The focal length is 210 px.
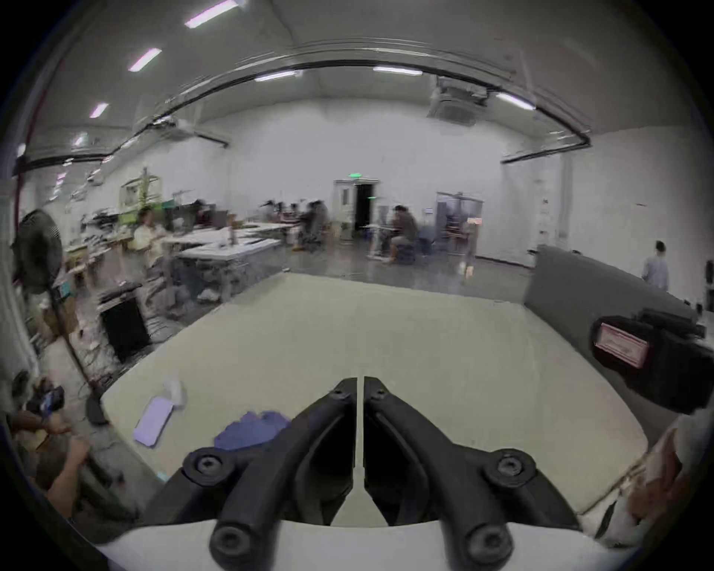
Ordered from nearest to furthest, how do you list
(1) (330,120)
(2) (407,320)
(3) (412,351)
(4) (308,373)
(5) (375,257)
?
(4) (308,373), (3) (412,351), (2) (407,320), (5) (375,257), (1) (330,120)

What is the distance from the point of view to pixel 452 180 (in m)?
6.165

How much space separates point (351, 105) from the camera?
5.663 metres

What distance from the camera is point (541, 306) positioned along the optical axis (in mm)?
1128

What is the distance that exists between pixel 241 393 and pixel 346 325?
535 millimetres

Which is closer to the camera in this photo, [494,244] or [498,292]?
[498,292]

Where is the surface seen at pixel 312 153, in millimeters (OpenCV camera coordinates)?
(-1568, -4655, 6406)

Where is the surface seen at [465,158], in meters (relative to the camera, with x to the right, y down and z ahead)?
(3.711, -4.415, 5.828)

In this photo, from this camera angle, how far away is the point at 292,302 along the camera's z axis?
1083mm

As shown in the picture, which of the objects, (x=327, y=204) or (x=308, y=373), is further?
(x=327, y=204)

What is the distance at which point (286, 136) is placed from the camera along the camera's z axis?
624.2 centimetres

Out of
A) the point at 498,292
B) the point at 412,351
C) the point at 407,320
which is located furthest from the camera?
the point at 498,292

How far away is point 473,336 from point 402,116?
773.6 centimetres

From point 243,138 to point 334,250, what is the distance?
6.418 metres

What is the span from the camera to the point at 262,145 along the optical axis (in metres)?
6.397

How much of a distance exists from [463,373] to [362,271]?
3.109 metres

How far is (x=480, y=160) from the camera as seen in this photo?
18.860 feet

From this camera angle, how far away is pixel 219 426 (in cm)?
37.3

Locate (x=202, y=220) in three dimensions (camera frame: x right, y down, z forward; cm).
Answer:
(-211.9, -90.2, 230.3)

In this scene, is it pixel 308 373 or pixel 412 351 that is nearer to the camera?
pixel 308 373

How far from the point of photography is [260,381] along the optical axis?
55.2 centimetres

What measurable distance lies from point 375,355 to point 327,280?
85.5 centimetres

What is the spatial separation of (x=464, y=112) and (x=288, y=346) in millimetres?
4651
